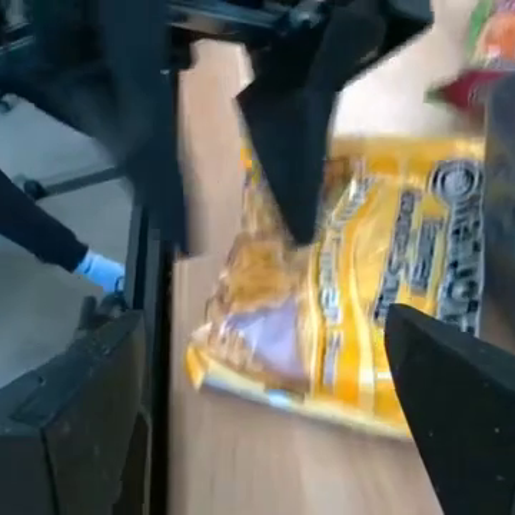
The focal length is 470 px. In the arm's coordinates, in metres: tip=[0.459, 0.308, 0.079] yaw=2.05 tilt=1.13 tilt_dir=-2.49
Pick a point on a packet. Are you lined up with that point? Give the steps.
Packet: at (285, 349)
Where the gripper would land if lowered straight down: (321, 454)
Gap right in the image ≈ -0.006 m
Gap up in the image ≈ 0.032 m
Image right, in the arm's axes = (cos(yaw), sin(yaw)) = (cos(2.05), sin(2.05)) = (-0.461, 0.887)
Image up, in the arm's axes = (-sin(yaw), cos(yaw)) = (-0.887, -0.461)
Move = gap right * image right + gap up * image up = -0.006 * (-0.461, 0.887) + 0.032 * (-0.887, -0.461) = (-0.026, -0.020) m
Target = tip + move = (0.459, 0.308) + (-0.026, -0.020) = (0.433, 0.288) m
Length of the move = sqrt((-0.026)^2 + (-0.020)^2) = 0.033 m
Lined up (within 0.02 m)? 0.033 >= 0.02, so no
